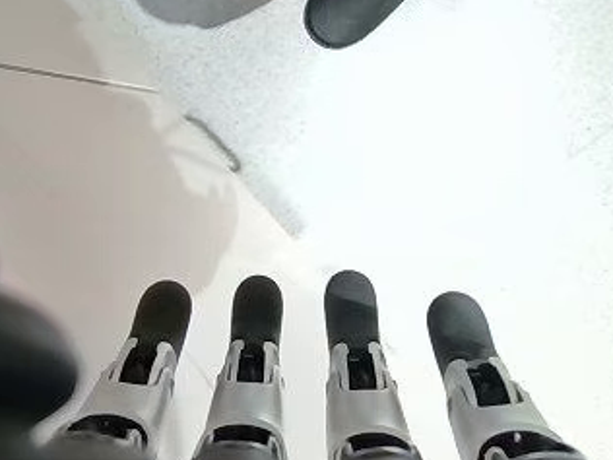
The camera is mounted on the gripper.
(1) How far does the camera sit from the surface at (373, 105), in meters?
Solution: roughly 0.567 meters
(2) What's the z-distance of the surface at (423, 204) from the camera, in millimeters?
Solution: roughly 582 millimeters
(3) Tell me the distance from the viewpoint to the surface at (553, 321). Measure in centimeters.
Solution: roughly 60.6 centimeters
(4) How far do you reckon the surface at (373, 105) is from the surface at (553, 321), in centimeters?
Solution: roughly 28.4 centimeters
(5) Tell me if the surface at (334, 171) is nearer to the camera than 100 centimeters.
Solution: yes
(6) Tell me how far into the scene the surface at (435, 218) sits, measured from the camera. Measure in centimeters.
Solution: roughly 58.5 centimeters
